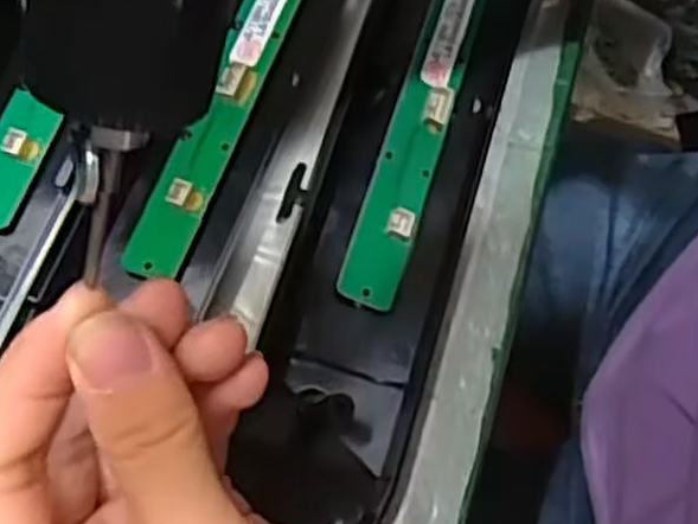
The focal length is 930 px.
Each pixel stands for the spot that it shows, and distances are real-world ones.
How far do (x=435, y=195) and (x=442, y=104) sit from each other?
0.030m

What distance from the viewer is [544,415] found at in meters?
0.569

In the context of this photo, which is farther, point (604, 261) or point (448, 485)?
point (604, 261)

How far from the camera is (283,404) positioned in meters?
0.285

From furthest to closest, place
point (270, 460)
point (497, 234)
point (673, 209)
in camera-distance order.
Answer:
point (673, 209), point (497, 234), point (270, 460)

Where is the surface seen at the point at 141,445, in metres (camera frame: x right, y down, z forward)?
(-0.041, 0.036, 0.189)

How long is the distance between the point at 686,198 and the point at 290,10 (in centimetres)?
30.3

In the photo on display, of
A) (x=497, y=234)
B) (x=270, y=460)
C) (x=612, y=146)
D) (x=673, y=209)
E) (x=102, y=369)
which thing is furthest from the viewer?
(x=612, y=146)

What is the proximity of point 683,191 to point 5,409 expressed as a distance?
43.3 centimetres

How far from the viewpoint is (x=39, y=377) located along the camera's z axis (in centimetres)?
19.2

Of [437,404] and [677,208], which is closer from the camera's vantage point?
[437,404]

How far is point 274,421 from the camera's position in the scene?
0.928ft

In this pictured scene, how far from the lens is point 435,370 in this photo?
0.295 m

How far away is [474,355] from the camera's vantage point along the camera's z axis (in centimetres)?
29.7

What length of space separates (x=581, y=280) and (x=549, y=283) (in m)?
0.019

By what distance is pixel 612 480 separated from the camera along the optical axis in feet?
1.364

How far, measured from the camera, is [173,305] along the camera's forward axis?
20.4 centimetres

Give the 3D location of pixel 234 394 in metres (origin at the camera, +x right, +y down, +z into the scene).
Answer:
(-0.026, 0.030, 0.216)

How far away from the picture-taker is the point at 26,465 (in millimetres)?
197

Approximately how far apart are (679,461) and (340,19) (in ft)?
0.730

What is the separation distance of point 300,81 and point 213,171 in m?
0.043

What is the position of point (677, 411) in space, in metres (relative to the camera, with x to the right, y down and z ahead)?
(0.136, 0.062, 0.384)

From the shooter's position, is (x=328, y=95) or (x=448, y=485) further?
(x=328, y=95)
